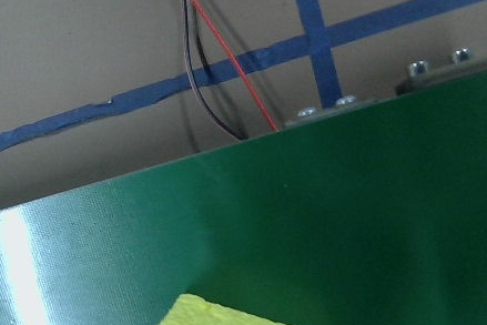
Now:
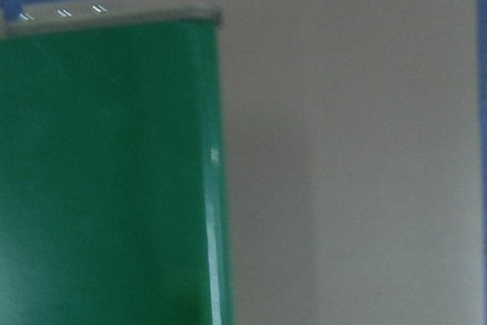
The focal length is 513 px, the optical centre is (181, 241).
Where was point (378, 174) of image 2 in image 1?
out of view
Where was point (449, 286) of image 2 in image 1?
out of view
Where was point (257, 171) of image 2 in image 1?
out of view
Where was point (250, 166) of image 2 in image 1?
out of view
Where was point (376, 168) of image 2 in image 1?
out of view
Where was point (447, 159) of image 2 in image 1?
out of view
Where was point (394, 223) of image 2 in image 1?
out of view
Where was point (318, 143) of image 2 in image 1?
out of view
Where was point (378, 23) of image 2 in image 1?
out of view
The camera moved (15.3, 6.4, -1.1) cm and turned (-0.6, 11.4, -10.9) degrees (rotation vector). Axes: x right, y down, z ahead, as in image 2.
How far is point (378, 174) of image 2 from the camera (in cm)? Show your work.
In image 1: out of view, so can't triangulate
Depth ≈ 28.5 cm
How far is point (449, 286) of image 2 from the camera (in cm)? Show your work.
In image 1: out of view, so can't triangulate
Depth ≈ 29.3 cm
